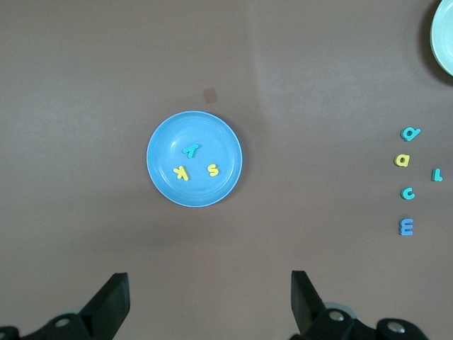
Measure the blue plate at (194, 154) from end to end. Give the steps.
Physical size: about 19.8 cm
Endpoints: (194, 111), (194, 207)
Size in pixels = 207 - 111 = 96 px
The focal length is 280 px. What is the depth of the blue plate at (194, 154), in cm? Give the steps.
Distance = focal length * physical size / size in pixels = 280 * 19.8 / 96 = 57.8 cm
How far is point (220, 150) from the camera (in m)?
0.578
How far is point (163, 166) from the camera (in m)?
0.585
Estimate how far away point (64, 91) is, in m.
0.582
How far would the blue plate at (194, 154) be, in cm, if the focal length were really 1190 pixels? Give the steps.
Distance = focal length * physical size / size in pixels = 1190 * 19.8 / 96 = 245.4 cm
